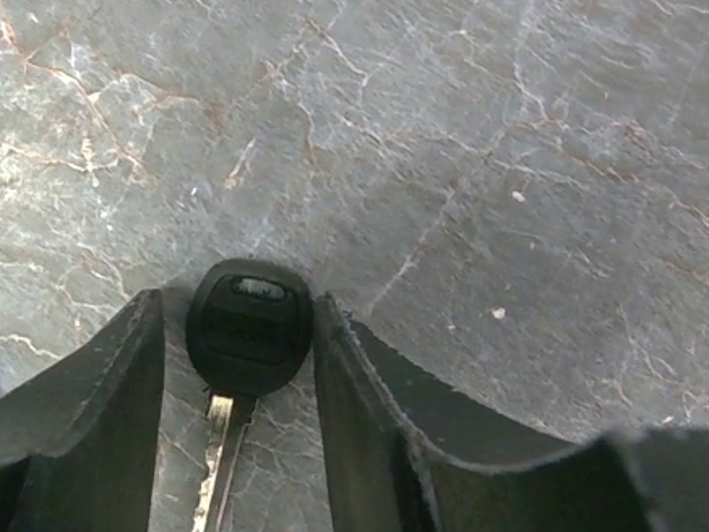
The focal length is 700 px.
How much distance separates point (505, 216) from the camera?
0.160 metres

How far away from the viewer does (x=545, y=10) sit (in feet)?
0.516

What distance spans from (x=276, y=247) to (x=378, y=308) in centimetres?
2.6

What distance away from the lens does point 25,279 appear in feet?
0.477

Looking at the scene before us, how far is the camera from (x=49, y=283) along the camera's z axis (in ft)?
0.480

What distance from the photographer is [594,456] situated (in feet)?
0.125

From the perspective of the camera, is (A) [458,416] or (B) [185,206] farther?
(B) [185,206]

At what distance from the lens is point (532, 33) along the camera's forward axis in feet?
0.516

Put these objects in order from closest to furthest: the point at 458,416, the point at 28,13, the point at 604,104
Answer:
the point at 458,416, the point at 28,13, the point at 604,104

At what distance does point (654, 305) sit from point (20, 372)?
0.141 metres

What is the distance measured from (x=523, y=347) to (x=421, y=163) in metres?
0.047

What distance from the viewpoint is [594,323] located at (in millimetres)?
165

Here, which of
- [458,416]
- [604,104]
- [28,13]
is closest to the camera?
[458,416]

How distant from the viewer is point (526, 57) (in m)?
0.158

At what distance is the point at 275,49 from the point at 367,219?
42 millimetres

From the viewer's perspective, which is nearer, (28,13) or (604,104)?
(28,13)

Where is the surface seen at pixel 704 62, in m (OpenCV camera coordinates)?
(0.076, -0.045, 0.164)

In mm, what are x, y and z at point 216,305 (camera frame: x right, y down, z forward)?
(-29, 8, 145)

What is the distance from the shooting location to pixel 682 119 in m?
0.164

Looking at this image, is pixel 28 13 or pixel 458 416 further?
pixel 28 13

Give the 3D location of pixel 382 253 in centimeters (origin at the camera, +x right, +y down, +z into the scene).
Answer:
(0.5, -0.3, 15.7)

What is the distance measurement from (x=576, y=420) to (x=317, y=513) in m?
0.061

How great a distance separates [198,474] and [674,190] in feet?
0.401
